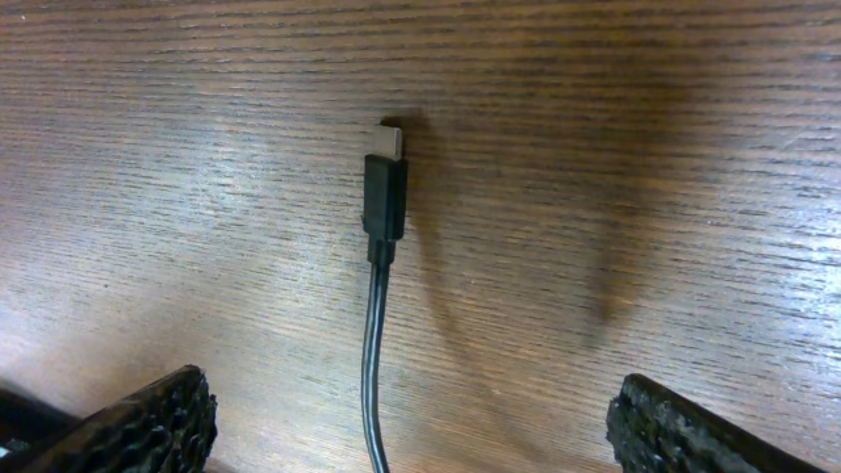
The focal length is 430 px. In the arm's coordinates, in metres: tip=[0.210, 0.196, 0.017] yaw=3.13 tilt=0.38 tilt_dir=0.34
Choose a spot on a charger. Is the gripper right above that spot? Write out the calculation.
Charger: at (371, 355)
Going straight down, the gripper lands at: (452, 312)
Gap right in the image: about -0.017 m
Gap up in the image: about -0.007 m
Image right, in the arm's axes = (cos(yaw), sin(yaw)) = (cos(3.13), sin(3.13)) = (-1.000, 0.012)
Image up, in the arm's axes = (-sin(yaw), cos(yaw)) = (-0.012, -1.000)
Move = gap right * image right + gap up * image up = -0.017 * (-1.000, 0.012) + (-0.007) * (-0.012, -1.000) = (0.017, 0.007) m
Target = tip + move = (0.210, 0.196) + (0.017, 0.007) = (0.227, 0.203) m
Length of the move = sqrt(0.017^2 + 0.007^2) = 0.018 m
Lined up (within 0.02 m)? 0.018 < 0.02, so yes
